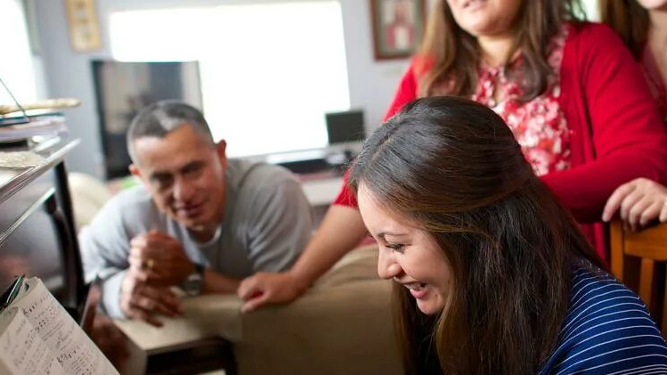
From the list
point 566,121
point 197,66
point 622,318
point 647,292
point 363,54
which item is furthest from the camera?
point 363,54

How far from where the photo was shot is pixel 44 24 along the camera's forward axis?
5.86 metres

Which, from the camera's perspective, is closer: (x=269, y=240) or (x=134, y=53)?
(x=269, y=240)

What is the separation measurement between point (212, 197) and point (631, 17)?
121 cm

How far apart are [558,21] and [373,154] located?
0.70 metres

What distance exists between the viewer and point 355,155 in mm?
1159

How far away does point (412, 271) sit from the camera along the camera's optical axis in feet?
3.36

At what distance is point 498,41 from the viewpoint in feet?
5.01

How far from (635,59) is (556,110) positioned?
0.31 meters

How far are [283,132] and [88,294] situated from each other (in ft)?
16.4

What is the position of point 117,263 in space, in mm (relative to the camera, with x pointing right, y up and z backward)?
(-603, -212, -1999)

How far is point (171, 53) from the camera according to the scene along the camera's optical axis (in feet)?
20.2

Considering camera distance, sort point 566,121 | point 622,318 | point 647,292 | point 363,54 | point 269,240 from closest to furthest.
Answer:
1. point 622,318
2. point 647,292
3. point 566,121
4. point 269,240
5. point 363,54

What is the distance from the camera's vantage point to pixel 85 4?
5.89 meters

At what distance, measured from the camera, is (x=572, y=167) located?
53.6 inches

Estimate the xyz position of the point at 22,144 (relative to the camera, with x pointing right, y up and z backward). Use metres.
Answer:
(-0.57, 0.08, -1.32)

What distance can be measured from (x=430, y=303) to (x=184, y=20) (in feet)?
18.2

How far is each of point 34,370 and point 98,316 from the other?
792 mm

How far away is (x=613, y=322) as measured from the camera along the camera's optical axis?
93 centimetres

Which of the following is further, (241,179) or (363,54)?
(363,54)

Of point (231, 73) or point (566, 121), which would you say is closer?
point (566, 121)

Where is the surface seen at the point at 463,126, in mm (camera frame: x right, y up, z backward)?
(189, 89, -964)

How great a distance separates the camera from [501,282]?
3.26ft
